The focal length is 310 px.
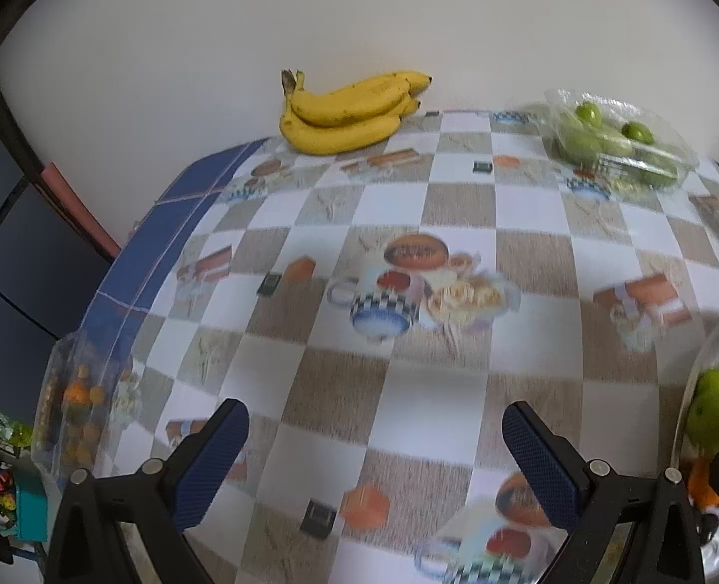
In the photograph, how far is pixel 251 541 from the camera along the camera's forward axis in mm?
151

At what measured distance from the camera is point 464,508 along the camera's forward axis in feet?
0.446

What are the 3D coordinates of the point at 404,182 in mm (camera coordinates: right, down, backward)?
(46, -115, -304)

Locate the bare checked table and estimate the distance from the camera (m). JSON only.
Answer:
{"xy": [467, 210], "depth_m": 0.258}

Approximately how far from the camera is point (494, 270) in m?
0.218

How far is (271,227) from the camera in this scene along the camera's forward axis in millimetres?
327

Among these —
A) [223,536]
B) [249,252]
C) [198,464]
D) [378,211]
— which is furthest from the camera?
[249,252]

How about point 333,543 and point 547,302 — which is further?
point 547,302

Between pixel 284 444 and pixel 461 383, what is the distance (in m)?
0.127

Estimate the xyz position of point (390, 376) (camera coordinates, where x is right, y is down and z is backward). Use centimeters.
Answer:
(2.1, 5.6, -19.8)

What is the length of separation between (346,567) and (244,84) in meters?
0.643

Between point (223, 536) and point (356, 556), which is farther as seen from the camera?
point (223, 536)

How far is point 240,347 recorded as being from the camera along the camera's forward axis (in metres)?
0.249

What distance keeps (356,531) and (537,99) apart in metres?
0.527

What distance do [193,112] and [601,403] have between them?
2.483 ft

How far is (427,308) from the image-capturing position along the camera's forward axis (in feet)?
0.714

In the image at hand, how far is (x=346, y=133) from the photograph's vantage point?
36.0 cm

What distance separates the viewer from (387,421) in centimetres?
18.1
